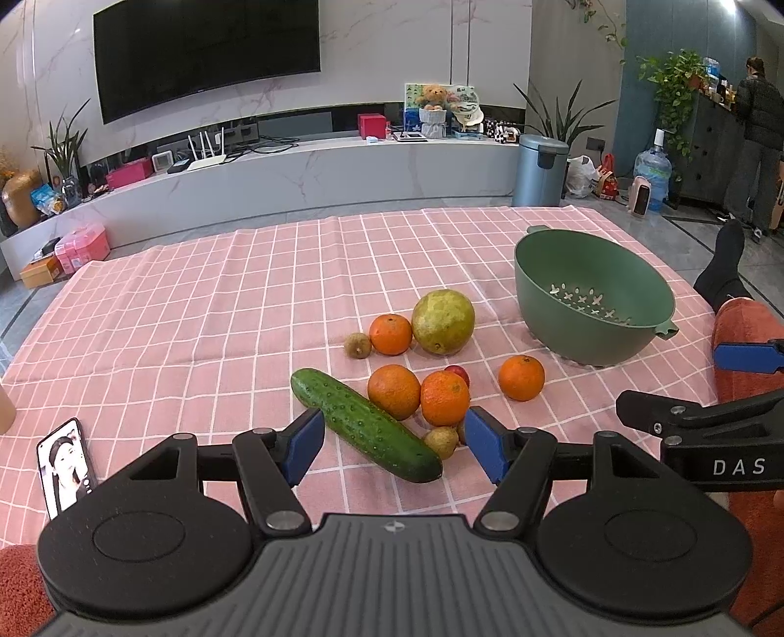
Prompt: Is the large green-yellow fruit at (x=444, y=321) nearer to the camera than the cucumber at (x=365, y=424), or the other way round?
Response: cucumber

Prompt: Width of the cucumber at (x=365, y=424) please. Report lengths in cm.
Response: 3.6

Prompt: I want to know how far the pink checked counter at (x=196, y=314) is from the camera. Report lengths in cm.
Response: 42.5

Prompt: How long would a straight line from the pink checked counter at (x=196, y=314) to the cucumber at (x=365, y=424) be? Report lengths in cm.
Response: 29.6

